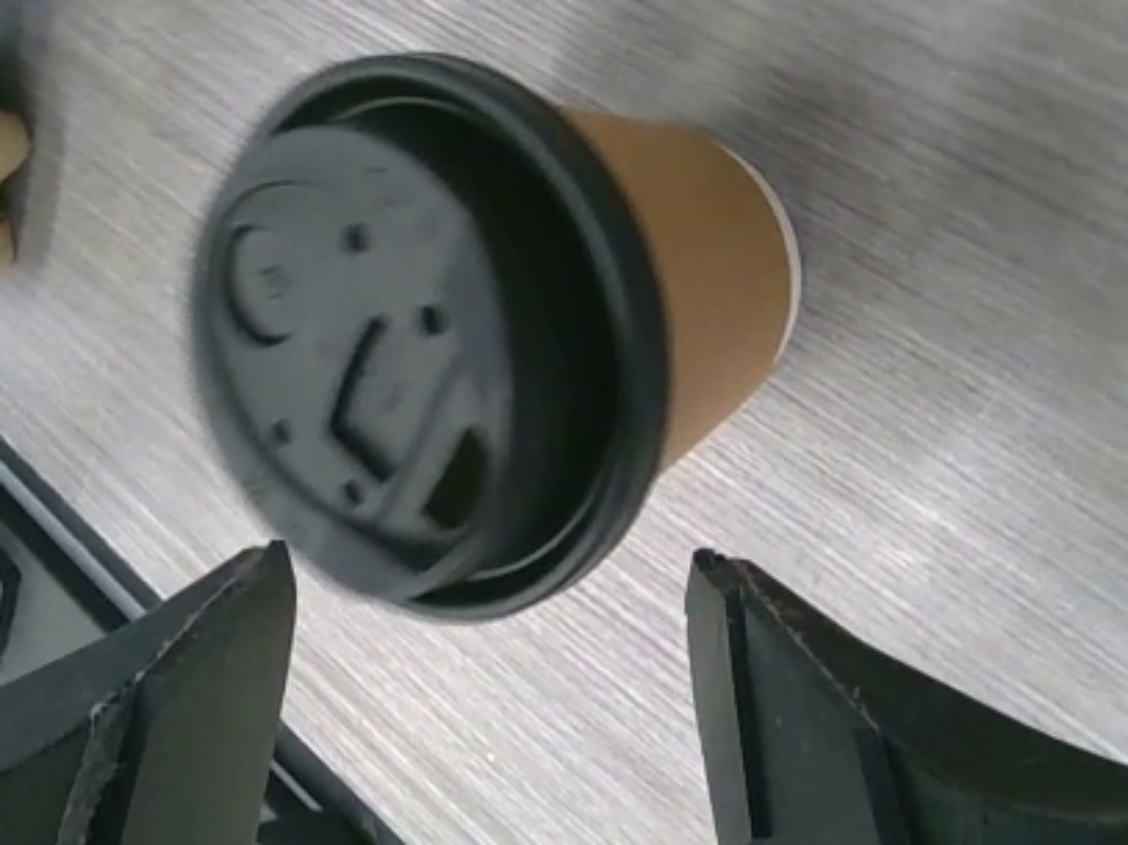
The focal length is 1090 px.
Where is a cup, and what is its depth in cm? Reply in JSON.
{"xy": [486, 303], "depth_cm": 14.0}
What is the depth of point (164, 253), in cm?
34.4
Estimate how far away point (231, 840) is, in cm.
12.0
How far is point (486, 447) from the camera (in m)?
0.146
